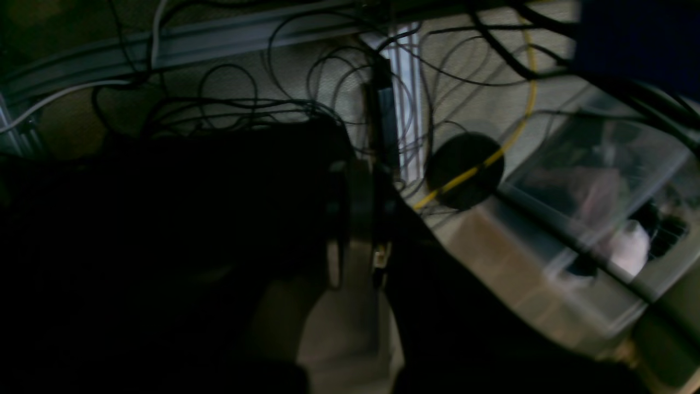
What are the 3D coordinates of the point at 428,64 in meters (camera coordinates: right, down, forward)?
(0.164, -0.306, 0.669)

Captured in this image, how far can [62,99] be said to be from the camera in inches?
22.66

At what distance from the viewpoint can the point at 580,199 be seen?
2.322 feet

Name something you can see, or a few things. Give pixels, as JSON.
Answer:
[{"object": "floor cables", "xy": [262, 104]}, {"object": "yellow cable", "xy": [458, 179]}]

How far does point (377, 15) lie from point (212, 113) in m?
0.394

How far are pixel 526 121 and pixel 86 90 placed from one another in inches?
39.05

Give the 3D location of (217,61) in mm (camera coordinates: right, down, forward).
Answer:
(-279, -280, 596)

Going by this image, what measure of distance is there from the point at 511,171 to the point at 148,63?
0.879 metres

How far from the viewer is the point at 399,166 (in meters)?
0.735

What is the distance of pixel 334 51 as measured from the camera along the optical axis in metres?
0.616

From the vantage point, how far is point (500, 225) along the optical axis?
2.595 feet

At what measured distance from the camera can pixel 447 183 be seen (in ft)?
2.592

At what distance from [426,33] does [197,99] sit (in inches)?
20.04

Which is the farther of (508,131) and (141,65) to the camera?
(508,131)

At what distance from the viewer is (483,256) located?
83.8cm

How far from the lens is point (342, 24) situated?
575mm
